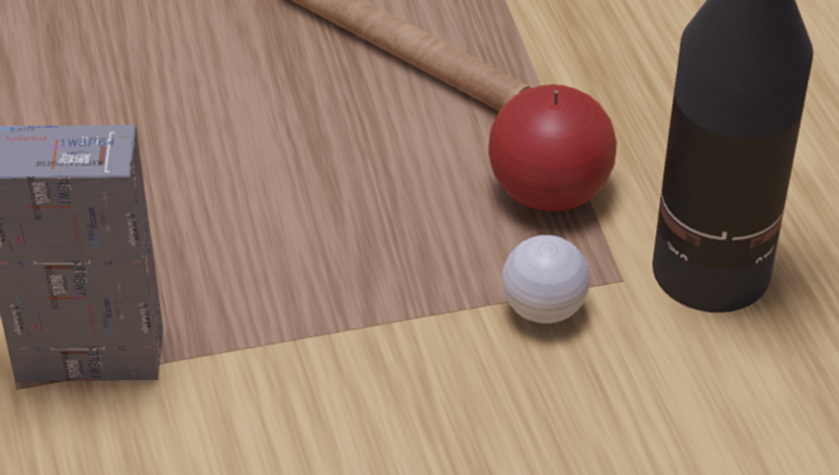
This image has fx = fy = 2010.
[INFO] camera depth of the ball at (545,279): 1.21 meters.
[INFO] the box at (77,255) range from camera: 1.14 meters.
[INFO] the box at (77,255) to the ball at (545,279) dist: 0.28 meters.
[INFO] estimated depth of pixel (636,310): 1.26 meters.
